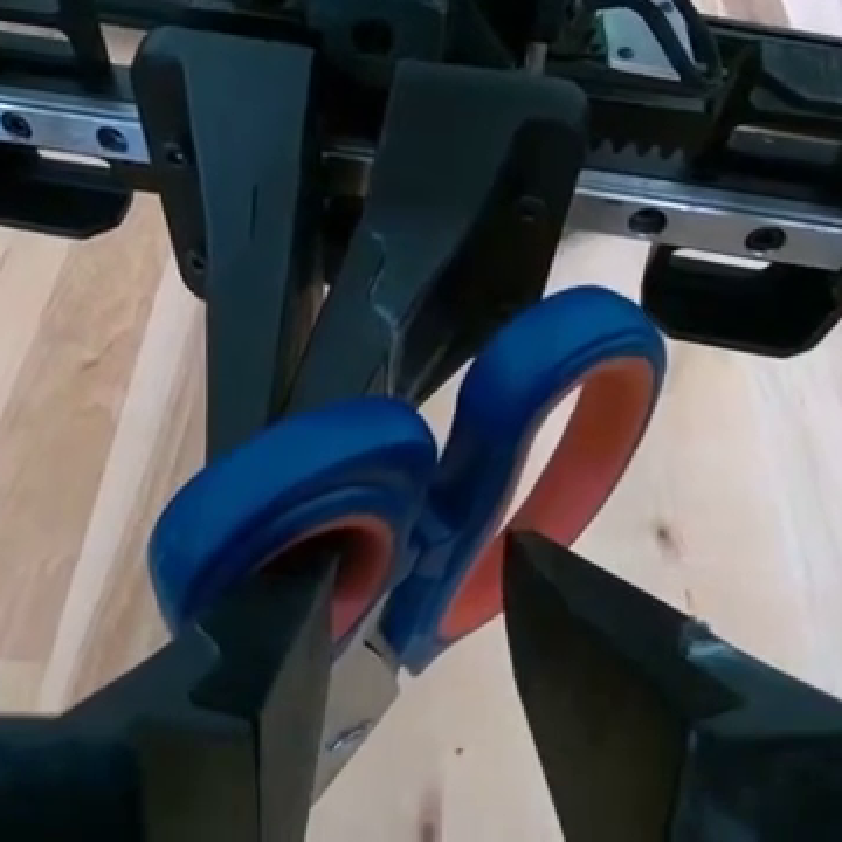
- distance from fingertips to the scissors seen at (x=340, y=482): 1.1 in.
